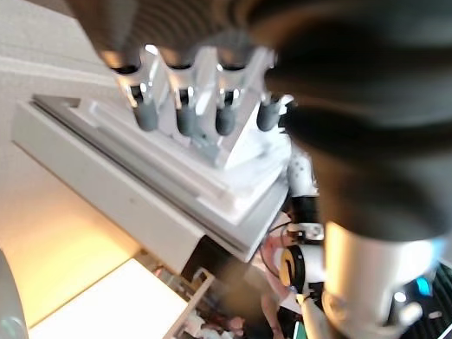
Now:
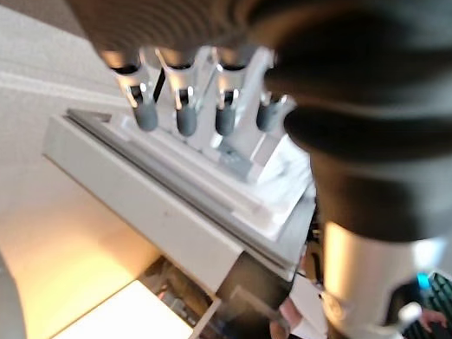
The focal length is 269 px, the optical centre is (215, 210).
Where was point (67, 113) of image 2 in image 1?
[32, 98]
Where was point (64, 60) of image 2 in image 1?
[42, 35]
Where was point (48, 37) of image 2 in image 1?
[22, 12]
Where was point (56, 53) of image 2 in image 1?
[33, 28]
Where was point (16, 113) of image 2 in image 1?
out of view
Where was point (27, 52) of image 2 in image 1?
[2, 29]
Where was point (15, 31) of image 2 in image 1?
out of view
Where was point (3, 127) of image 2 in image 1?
out of view
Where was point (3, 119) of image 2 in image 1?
out of view
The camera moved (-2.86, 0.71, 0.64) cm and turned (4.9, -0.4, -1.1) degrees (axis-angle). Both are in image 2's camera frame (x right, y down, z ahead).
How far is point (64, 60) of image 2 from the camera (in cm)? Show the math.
Match in image 1: (42, 35)
Lens distortion: small
With the camera's turn undone = (42, 35) rotated by (-4.9, 0.4, 1.1) degrees = (56, 64)
Parallax in x = 56 − 64 = -8 px, too small to triangulate
Depth ≈ 73.4 cm
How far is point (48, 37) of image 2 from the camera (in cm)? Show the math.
Match in image 1: (22, 12)
Lens distortion: small
With the camera's turn undone = (22, 12) rotated by (-4.9, 0.4, 1.1) degrees = (39, 43)
Parallax in x = 39 − 48 = -9 px, too small to triangulate
Depth ≈ 67.6 cm
